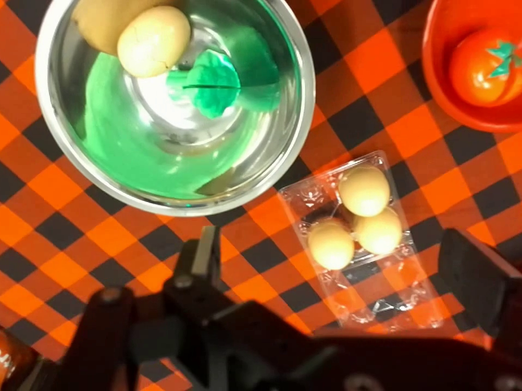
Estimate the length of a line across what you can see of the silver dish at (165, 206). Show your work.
True span ≈ 20.0 cm
Opposite edges: (41, 108), (312, 108)
Span in the image = 312 − 41 = 271 px
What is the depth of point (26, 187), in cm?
41.3
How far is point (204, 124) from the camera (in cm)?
36.6
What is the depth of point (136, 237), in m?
0.447
